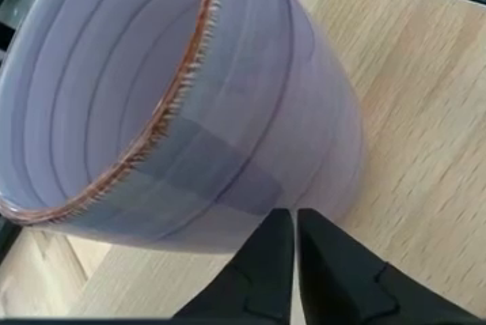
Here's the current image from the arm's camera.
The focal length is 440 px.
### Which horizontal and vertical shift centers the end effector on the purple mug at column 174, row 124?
Left by 26 millimetres, up by 31 millimetres

